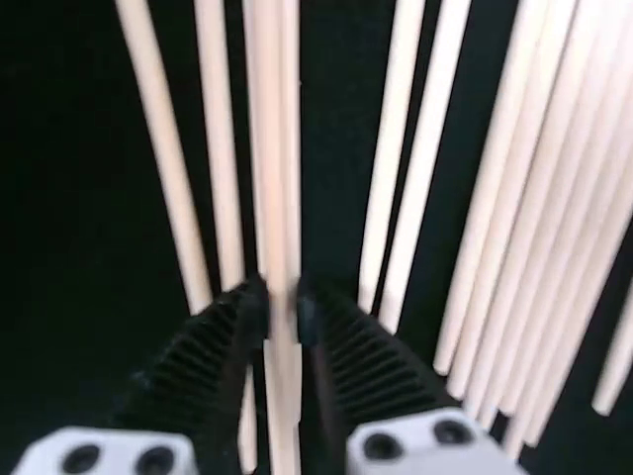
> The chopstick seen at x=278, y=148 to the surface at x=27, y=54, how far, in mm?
60 millimetres
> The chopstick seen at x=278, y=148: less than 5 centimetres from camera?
no
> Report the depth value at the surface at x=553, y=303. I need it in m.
0.129 metres
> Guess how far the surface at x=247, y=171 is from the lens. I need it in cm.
11.2 centimetres
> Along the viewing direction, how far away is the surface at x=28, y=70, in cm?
10.2 centimetres
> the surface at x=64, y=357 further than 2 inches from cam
yes
